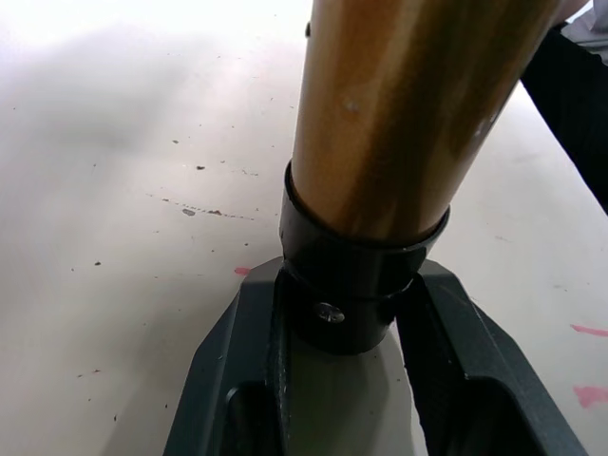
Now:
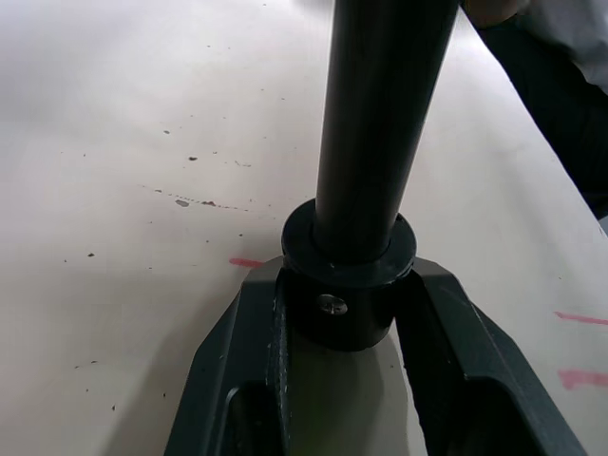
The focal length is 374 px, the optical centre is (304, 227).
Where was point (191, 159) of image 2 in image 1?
[199, 168]
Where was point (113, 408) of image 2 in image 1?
[115, 418]
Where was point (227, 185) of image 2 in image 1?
[234, 194]
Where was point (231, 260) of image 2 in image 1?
[236, 270]
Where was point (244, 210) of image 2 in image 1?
[250, 219]
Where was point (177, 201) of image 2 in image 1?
[183, 211]
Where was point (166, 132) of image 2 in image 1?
[175, 142]
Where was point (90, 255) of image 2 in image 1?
[97, 263]
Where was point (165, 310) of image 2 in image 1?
[169, 319]
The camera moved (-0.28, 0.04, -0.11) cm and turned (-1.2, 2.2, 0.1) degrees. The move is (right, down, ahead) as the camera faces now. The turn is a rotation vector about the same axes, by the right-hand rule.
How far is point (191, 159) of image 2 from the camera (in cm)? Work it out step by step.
In image 1: (199, 168)
Lens distortion: small
Without the rotation = (199, 168) rotated by (1.2, -2.2, -0.1) degrees = (183, 159)
Shift in x = 183 - 191 = -8 px, too small to triangulate
Depth ≈ 14.2 cm
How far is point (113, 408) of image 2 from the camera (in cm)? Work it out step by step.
In image 1: (115, 418)
Lens distortion: small
Without the rotation = (115, 418) rotated by (1.2, -2.2, -0.1) degrees = (99, 412)
Shift in x = 99 - 113 = -14 px
Pixels from centre = 99 - 304 = -205 px
Depth = (focal length · move right - pixels from centre · move ahead) / shift = (374 · (-0.28) - (-205) · (-0.11)) / (-14) = (-104.72 - 22.55) / (-14) = -127.27 / (-14) = 9.1 cm
